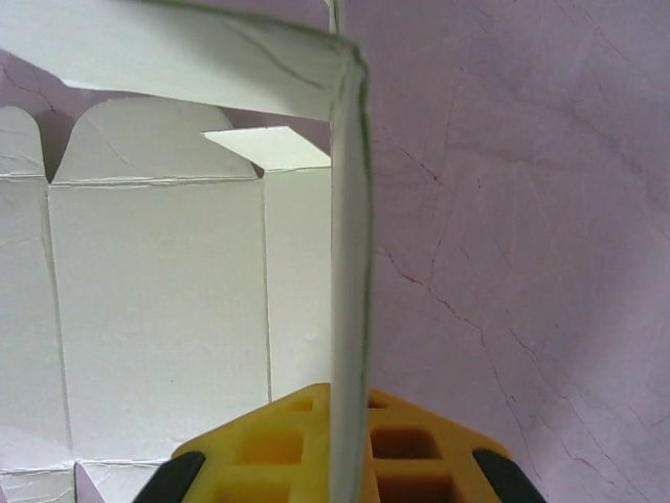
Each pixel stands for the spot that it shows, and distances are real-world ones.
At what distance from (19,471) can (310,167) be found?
0.665 ft

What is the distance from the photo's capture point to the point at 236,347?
0.19 meters

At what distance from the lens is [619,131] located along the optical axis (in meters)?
0.22

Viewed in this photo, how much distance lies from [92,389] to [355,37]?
0.21 m

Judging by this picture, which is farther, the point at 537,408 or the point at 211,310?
the point at 537,408

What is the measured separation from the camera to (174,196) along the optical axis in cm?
18.0

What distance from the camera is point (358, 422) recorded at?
6.9 centimetres

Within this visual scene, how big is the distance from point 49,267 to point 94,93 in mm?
83

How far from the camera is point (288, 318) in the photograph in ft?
0.60

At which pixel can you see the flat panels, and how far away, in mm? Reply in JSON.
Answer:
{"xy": [157, 304], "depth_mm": 184}

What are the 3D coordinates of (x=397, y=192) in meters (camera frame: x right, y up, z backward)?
(0.035, 0.031, -0.213)

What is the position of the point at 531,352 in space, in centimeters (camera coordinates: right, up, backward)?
(10.8, -5.4, -22.0)

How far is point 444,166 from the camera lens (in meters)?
0.21

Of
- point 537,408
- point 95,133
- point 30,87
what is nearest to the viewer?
point 95,133

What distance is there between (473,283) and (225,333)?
12.8 cm

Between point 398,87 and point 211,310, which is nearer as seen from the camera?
point 211,310

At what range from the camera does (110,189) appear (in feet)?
0.59

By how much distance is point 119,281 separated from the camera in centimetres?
18.3
